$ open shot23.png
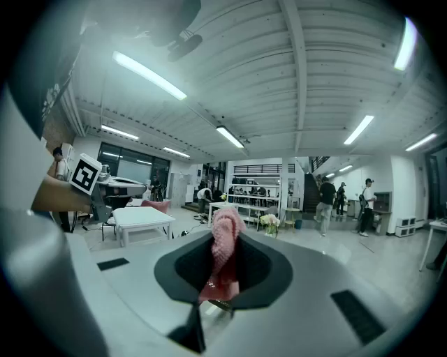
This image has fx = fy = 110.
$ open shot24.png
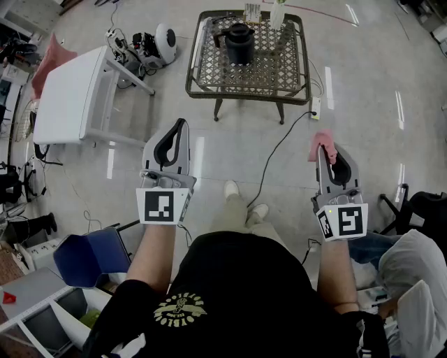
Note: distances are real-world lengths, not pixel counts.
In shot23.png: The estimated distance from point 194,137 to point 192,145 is 69 cm.
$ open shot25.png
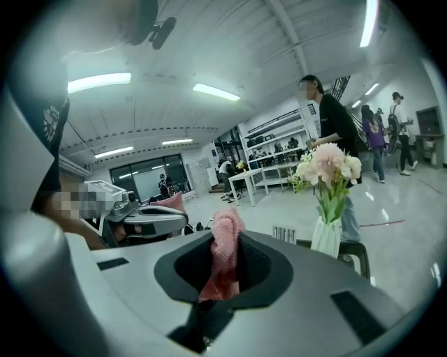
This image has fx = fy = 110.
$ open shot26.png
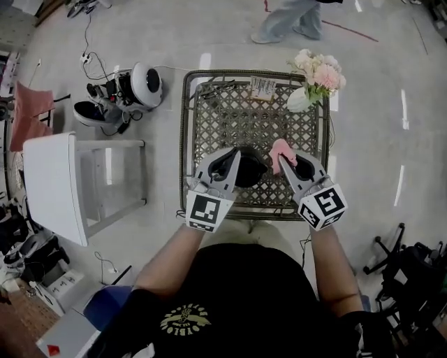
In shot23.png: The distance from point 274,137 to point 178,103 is 277 cm.
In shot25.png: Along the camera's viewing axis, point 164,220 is 14 cm out.
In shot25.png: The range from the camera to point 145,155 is 401 cm.
